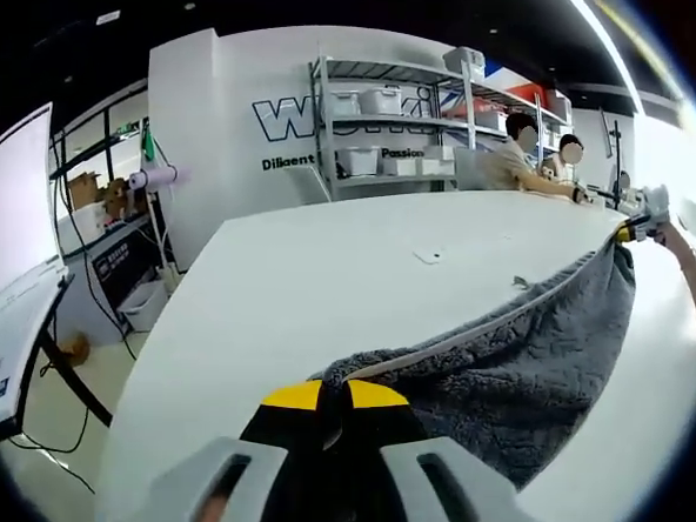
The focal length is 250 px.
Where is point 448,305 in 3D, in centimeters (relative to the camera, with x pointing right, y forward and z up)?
(12.8, 29.4, -5.5)

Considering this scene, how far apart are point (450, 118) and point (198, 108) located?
2.940 m

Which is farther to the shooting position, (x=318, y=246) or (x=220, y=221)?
(x=220, y=221)

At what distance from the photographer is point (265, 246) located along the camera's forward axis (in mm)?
546

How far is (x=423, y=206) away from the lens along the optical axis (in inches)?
30.99

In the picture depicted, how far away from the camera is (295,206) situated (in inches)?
99.90

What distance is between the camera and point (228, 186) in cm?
220.8

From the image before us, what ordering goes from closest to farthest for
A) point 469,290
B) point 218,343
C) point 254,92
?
point 218,343 < point 469,290 < point 254,92

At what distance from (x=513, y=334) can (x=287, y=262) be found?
38.1 centimetres

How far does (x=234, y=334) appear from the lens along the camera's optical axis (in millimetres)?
270

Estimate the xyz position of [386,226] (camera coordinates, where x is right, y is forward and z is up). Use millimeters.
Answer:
(95, 609, 86)

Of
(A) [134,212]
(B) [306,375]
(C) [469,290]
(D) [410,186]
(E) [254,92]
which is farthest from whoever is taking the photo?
(D) [410,186]

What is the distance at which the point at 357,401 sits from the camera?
0.085 meters

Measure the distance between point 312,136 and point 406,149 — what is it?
1.131 meters

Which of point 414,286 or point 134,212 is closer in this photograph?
point 414,286

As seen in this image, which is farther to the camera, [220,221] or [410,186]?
[410,186]

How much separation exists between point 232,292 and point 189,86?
249.6 centimetres

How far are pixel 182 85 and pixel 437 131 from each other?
2948 millimetres

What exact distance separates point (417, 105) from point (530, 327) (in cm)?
316.3

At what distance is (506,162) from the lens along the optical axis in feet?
4.228

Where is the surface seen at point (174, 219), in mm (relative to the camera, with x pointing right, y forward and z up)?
(-1691, 1978, 420)

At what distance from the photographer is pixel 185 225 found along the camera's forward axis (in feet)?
6.732

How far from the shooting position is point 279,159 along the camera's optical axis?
7.608 feet
